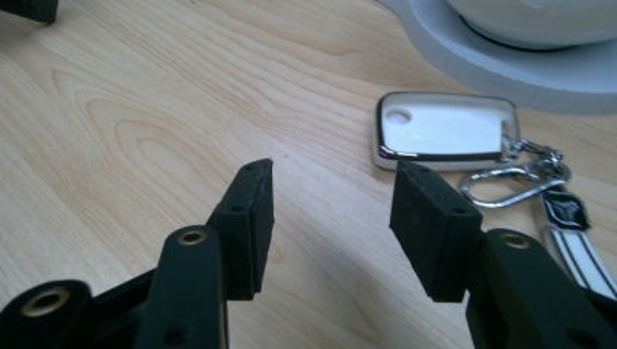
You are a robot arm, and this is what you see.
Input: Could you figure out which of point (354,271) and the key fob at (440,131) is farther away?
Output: The key fob at (440,131)
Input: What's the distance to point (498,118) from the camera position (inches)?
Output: Approximately 6.0 in
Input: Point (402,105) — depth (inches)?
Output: Approximately 6.1 in
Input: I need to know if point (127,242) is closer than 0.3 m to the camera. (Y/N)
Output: Y
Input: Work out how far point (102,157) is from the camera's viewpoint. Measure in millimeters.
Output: Approximately 167 mm
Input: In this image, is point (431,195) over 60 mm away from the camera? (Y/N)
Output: Y
